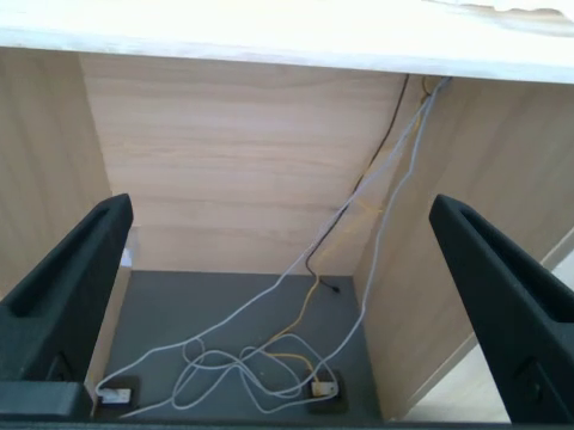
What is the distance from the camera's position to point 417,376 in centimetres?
90.6

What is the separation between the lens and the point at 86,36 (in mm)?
253

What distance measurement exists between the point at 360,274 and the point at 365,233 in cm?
15.2

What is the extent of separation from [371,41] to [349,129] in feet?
2.215

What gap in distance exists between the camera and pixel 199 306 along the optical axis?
47.29 inches

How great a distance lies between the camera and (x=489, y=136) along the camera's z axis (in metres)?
0.697

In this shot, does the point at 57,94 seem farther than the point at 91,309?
Yes

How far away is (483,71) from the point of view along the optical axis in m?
0.295

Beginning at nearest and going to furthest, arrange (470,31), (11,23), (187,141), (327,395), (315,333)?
(11,23), (470,31), (187,141), (327,395), (315,333)

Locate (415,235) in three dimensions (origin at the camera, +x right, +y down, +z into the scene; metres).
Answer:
(0.292, 0.049, 0.934)

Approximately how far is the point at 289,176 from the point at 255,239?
259 mm

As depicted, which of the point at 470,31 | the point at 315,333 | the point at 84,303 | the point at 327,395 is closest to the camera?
the point at 84,303

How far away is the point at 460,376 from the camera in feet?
2.609

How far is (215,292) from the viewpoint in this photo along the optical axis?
4.067 ft

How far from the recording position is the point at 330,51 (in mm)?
273

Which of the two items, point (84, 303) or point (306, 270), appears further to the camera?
point (306, 270)

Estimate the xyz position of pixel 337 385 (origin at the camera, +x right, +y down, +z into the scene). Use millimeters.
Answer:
(140, 470, 1103)

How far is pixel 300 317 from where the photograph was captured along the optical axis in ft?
3.996

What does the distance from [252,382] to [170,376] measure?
0.737ft

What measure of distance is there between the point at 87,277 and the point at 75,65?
2.696 ft

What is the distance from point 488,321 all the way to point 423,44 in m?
0.227

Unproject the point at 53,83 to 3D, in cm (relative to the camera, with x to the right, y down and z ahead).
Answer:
(-40.9, -23.2, 67.6)

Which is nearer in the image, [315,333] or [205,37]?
[205,37]
